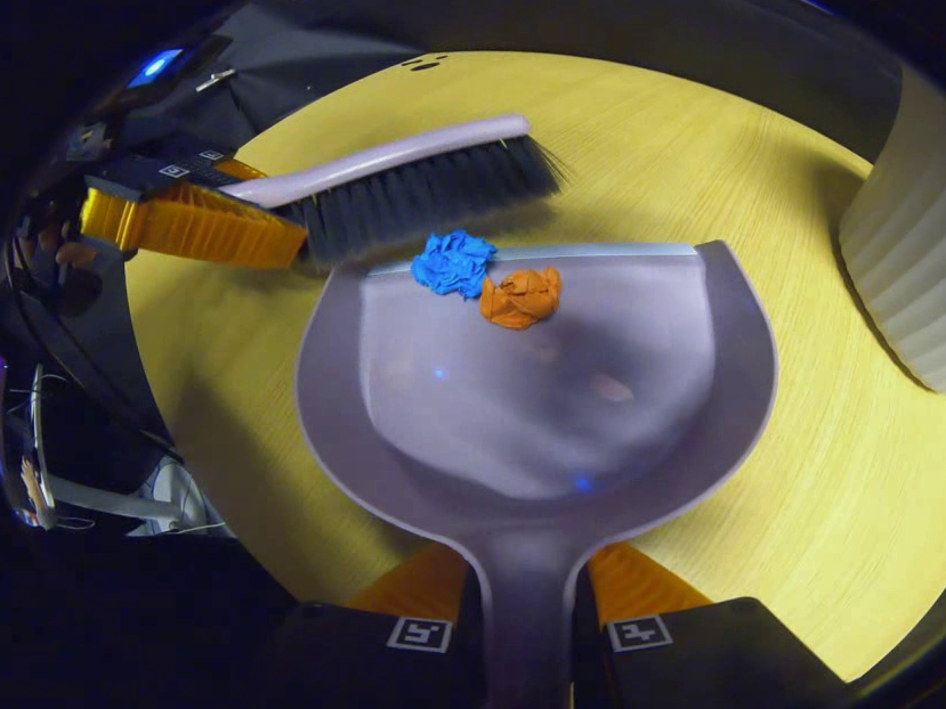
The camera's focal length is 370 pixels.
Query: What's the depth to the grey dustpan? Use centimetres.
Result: 16.1
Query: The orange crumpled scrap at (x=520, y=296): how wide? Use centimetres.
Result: 3.8
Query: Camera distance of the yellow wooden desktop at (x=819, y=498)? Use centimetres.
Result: 13.2
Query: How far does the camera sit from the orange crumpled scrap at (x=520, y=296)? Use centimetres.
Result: 17.0
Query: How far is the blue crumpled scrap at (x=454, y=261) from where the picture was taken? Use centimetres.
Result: 17.5
